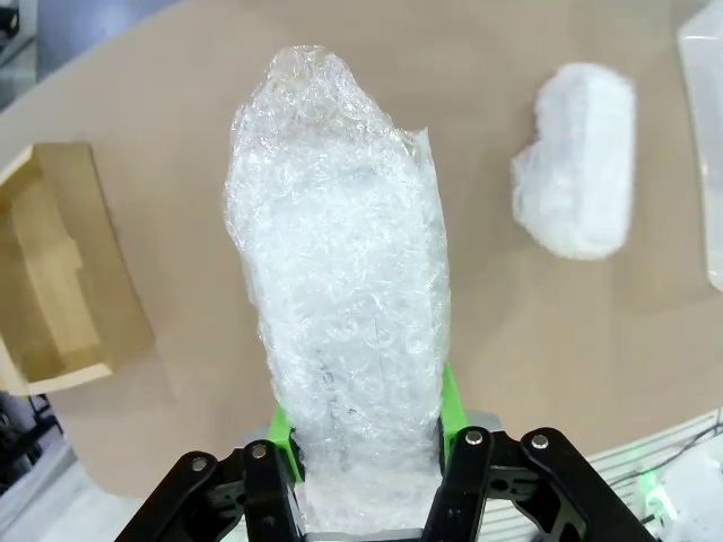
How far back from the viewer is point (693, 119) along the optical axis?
306 mm

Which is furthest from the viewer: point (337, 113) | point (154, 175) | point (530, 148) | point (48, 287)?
point (48, 287)

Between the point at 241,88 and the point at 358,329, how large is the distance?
329 millimetres

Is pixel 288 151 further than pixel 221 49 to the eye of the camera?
No

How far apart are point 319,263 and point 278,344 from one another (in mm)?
27

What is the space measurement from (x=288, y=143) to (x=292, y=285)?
0.119ft

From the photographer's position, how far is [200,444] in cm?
45.2

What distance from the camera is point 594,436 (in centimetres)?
40.6

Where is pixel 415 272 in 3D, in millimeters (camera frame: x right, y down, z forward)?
(13, -1, 104)

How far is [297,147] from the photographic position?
9.6 centimetres

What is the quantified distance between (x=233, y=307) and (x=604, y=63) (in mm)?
447

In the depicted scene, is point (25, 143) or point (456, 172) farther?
point (25, 143)

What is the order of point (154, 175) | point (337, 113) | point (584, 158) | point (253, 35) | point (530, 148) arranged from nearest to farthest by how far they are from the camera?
point (337, 113) → point (584, 158) → point (530, 148) → point (253, 35) → point (154, 175)

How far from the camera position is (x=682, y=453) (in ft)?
1.77

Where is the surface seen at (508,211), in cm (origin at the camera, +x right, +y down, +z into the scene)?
(13.2, -6.0, 35.7)

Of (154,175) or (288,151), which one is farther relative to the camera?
(154,175)

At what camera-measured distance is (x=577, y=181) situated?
0.883 ft

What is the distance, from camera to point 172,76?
1.149ft

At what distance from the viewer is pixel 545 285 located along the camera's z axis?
1.215 ft

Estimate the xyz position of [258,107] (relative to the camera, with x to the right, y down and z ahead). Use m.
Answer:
(-0.028, -0.044, 0.098)

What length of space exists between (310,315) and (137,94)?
39.3 centimetres

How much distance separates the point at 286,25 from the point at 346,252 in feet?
1.09

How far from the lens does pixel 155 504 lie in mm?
80
